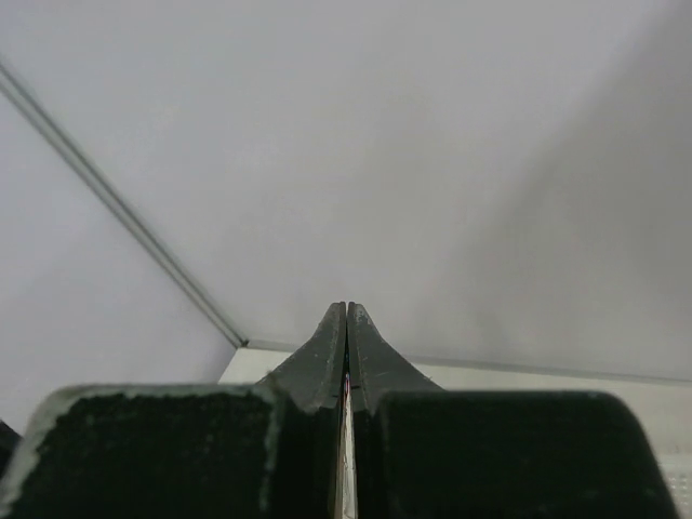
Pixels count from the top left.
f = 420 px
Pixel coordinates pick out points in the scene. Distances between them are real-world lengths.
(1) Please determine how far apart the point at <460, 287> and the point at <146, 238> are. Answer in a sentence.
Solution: The point at <460, 287> and the point at <146, 238> are 64.3 cm apart.
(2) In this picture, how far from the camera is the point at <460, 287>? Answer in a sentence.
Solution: In this image, the depth of the point at <460, 287> is roughly 65.7 cm.
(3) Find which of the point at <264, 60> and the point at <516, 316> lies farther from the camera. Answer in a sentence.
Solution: For the point at <264, 60> versus the point at <516, 316>, the deeper object is the point at <516, 316>.
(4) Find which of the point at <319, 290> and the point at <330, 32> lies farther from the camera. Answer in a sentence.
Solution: Comparing the point at <330, 32> and the point at <319, 290>, the more distant object is the point at <319, 290>.
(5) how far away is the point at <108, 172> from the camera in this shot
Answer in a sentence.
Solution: From where the picture was taken, the point at <108, 172> is about 78.8 cm away.
